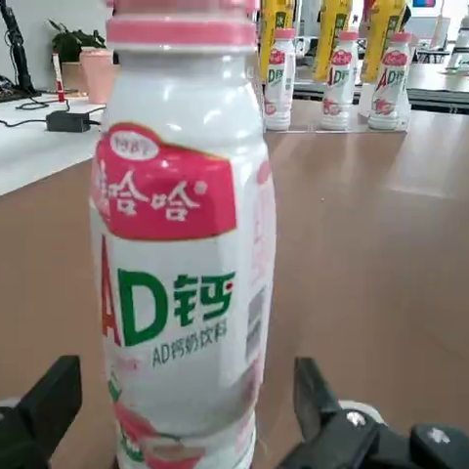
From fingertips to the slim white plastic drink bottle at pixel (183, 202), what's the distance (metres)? 0.084 metres
